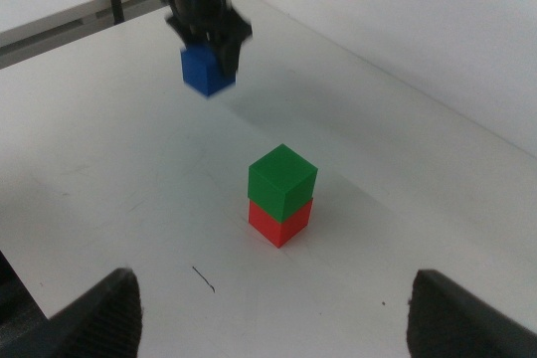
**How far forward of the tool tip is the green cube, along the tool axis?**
32.4 centimeters.

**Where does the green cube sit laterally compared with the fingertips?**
Right by 2.2 centimeters.

